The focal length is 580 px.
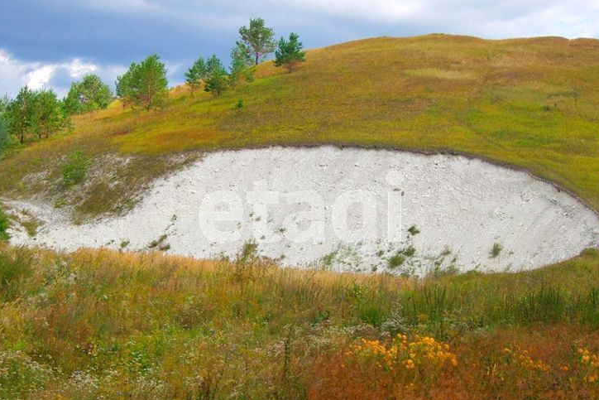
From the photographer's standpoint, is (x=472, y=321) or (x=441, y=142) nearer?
(x=472, y=321)

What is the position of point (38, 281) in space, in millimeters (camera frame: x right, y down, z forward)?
(-5066, 1574, 11361)

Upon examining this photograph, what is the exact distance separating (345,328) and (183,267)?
22.7 ft

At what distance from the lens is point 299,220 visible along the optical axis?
33.8 metres

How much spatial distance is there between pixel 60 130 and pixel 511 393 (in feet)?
226

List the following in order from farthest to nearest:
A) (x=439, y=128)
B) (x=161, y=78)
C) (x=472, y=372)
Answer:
(x=161, y=78)
(x=439, y=128)
(x=472, y=372)

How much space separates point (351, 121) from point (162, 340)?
38.7m

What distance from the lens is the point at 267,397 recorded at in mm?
5733

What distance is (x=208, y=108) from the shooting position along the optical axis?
2391 inches

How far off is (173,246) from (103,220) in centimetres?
736

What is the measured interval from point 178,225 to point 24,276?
2455 centimetres

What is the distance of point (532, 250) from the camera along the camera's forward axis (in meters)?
25.8

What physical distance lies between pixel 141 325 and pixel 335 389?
4716 mm

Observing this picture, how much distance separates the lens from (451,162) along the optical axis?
35.6 meters

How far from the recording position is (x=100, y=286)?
11.3 metres

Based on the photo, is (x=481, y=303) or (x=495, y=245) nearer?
(x=481, y=303)

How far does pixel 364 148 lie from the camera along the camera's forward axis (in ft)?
129

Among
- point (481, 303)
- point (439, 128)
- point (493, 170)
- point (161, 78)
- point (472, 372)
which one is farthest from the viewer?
point (161, 78)

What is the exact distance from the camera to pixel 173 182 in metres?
40.6

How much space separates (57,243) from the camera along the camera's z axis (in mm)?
35481

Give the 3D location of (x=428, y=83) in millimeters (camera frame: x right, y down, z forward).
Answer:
(12327, -11177, 56068)

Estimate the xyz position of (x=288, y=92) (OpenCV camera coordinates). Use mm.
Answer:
(-1134, -10937, 59561)
